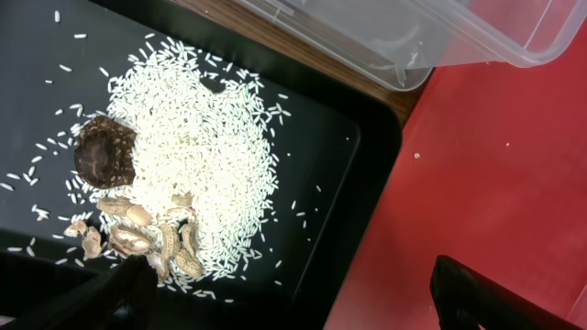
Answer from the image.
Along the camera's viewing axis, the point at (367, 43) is 210mm out.
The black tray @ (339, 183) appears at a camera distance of 226mm.
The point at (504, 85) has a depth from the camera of 244mm.
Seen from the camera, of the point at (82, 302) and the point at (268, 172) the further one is the point at (268, 172).
